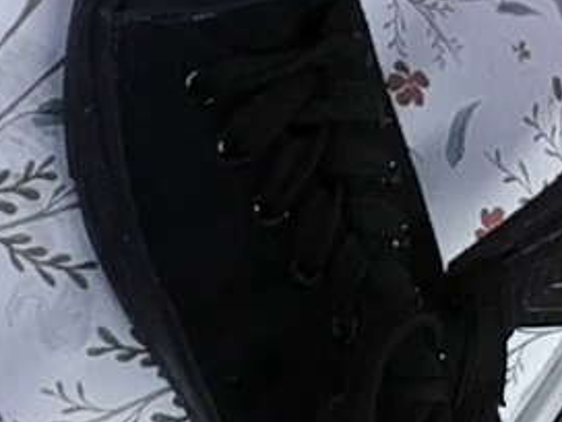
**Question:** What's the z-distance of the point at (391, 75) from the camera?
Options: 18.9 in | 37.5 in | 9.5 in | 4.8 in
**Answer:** 9.5 in

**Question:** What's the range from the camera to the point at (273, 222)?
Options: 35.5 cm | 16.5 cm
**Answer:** 16.5 cm

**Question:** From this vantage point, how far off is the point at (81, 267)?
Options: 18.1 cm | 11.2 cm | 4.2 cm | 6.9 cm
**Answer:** 18.1 cm

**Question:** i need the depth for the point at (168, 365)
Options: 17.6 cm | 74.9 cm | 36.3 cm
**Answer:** 17.6 cm

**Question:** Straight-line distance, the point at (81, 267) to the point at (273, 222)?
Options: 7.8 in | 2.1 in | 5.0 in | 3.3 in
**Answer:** 2.1 in

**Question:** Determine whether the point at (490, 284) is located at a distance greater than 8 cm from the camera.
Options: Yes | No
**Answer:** Yes

